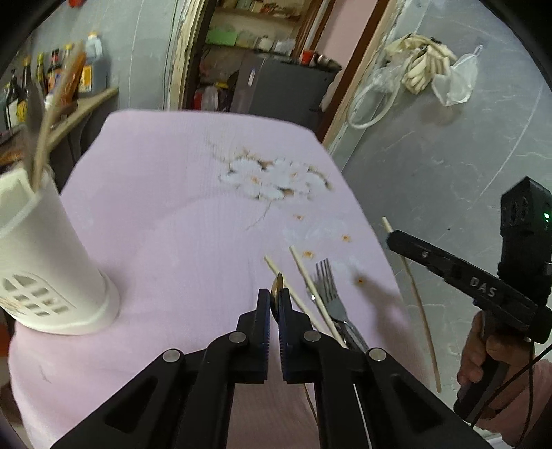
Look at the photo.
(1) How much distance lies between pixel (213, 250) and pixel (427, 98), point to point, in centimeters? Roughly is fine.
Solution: 85 cm
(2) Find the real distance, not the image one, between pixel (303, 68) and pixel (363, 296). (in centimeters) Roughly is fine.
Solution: 117 cm
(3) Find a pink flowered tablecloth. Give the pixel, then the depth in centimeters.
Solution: (180, 214), 22 cm
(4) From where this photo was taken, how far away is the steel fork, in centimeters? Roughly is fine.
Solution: 22 cm
